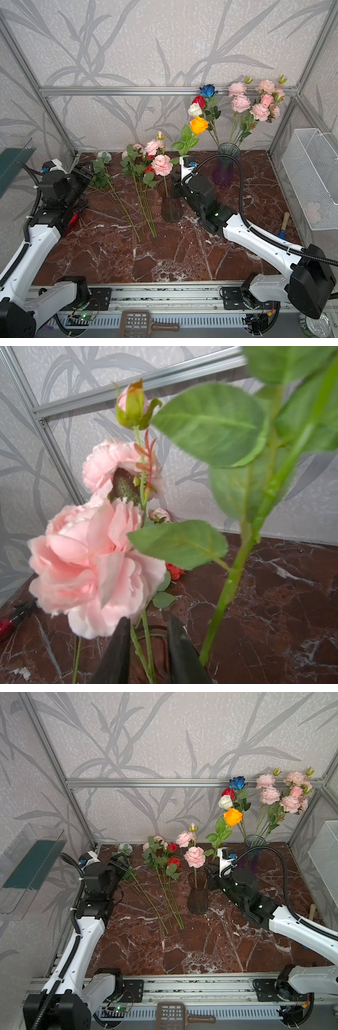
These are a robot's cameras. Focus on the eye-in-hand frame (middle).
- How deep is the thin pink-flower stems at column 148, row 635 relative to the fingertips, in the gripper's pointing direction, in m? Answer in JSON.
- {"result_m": 0.051}
